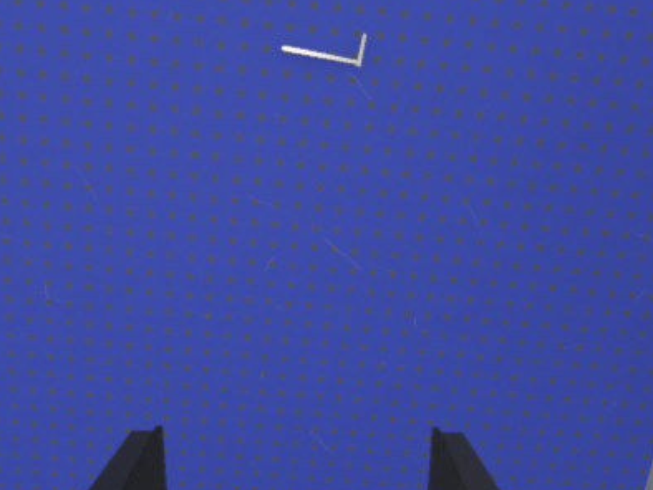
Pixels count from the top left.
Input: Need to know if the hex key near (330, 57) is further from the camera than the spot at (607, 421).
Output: Nope.
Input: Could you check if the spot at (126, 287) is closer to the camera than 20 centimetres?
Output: Nope.
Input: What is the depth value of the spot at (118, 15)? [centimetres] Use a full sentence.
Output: Relative to the camera, the spot at (118, 15) sits at a depth of 29.9 centimetres.
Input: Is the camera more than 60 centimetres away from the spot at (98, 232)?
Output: Nope.
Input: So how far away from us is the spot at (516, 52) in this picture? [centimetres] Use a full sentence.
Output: In this image, the depth of the spot at (516, 52) is roughly 31.5 centimetres.
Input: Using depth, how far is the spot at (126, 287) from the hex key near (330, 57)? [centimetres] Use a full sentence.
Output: The real-world distance between the spot at (126, 287) and the hex key near (330, 57) is approximately 23.5 centimetres.
